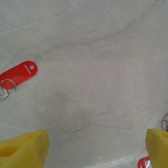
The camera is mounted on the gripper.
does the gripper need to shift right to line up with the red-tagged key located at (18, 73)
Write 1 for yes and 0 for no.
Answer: 0
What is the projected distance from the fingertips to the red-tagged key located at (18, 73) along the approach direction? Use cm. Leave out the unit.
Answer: 9.3
